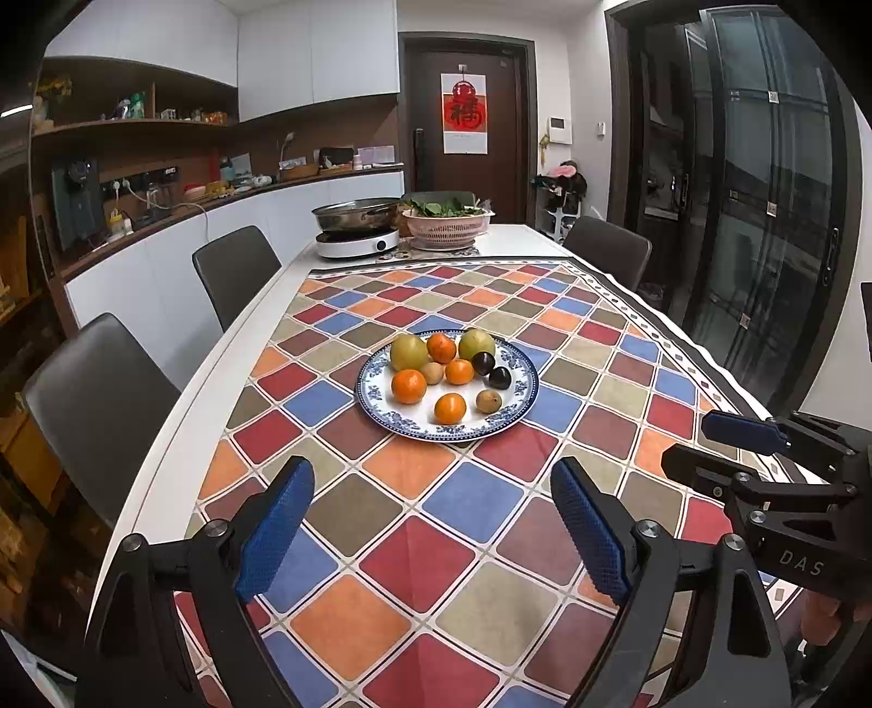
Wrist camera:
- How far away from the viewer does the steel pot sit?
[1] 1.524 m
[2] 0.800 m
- 2
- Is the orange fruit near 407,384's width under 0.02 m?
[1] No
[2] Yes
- 1
